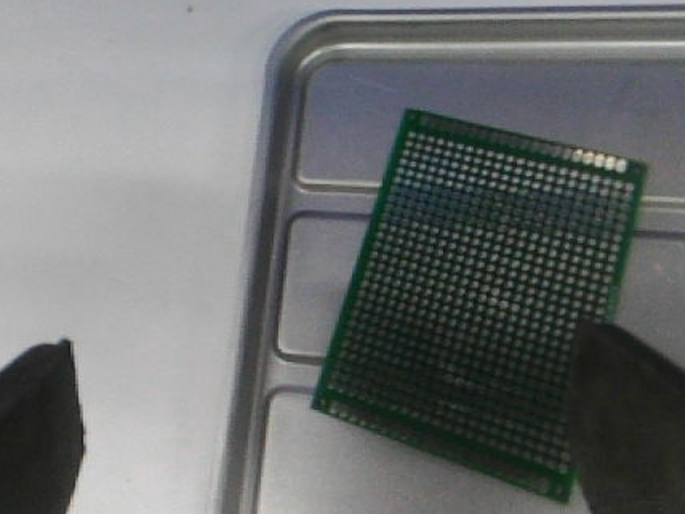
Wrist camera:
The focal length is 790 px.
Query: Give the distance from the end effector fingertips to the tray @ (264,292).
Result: approx 8.9 cm
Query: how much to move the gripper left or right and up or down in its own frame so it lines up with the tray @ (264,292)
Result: 1.5 cm left / 2.9 cm down
